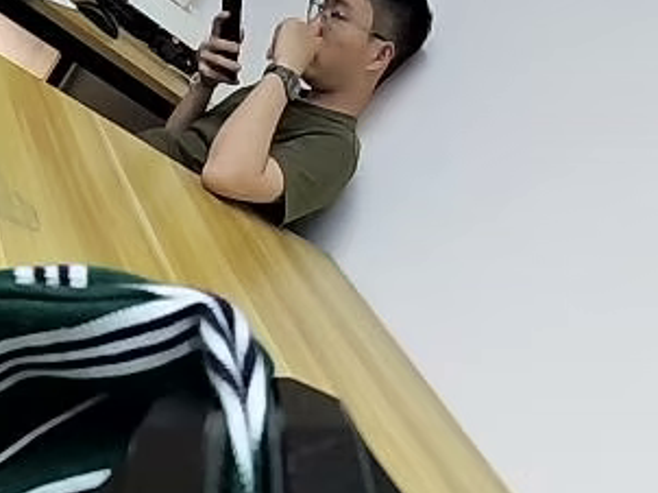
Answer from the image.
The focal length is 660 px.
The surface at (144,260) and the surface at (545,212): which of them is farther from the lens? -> The surface at (545,212) is deeper.
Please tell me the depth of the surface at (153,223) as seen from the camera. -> It's about 0.723 m away.
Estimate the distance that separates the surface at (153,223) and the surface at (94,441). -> My estimate is 0.649 m.
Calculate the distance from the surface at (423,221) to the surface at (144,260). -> roughly 0.560 m
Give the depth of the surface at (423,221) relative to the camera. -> It's roughly 1.083 m from the lens.
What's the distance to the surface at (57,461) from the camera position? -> It's roughly 0.098 m from the lens.
